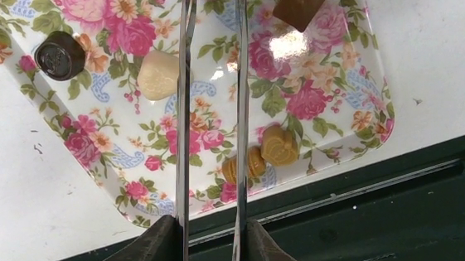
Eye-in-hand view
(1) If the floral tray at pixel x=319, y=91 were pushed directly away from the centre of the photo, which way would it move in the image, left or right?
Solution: right
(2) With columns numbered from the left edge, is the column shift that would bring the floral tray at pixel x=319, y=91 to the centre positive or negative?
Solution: negative
